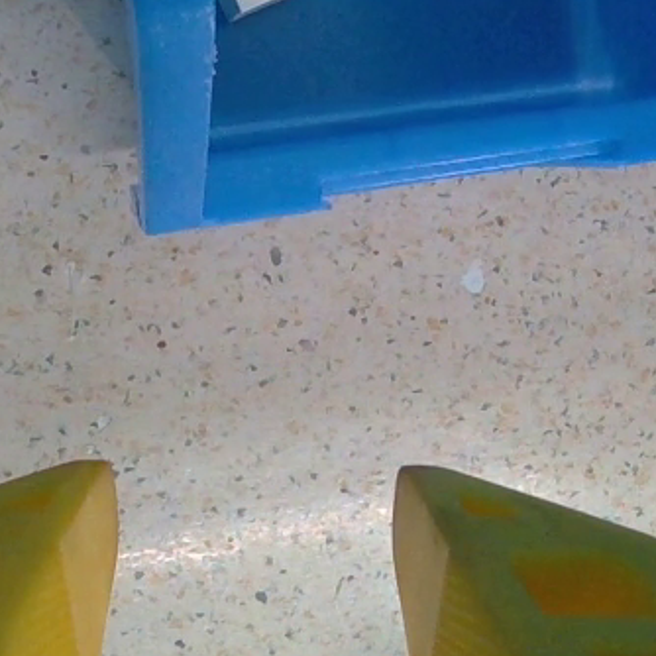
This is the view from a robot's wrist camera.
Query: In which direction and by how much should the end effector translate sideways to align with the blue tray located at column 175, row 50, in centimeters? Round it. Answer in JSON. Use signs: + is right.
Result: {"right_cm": -1}
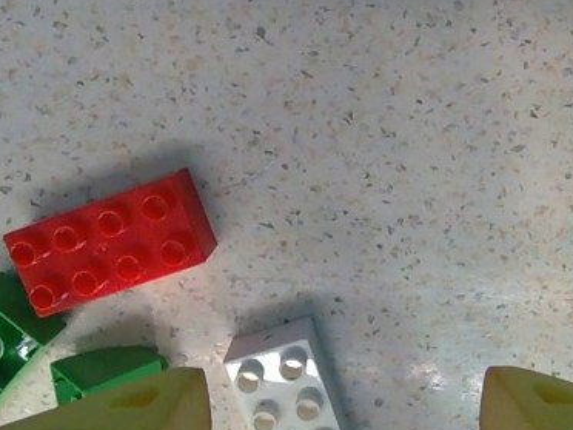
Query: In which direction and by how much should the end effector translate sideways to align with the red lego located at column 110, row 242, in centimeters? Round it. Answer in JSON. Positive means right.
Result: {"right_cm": -8}
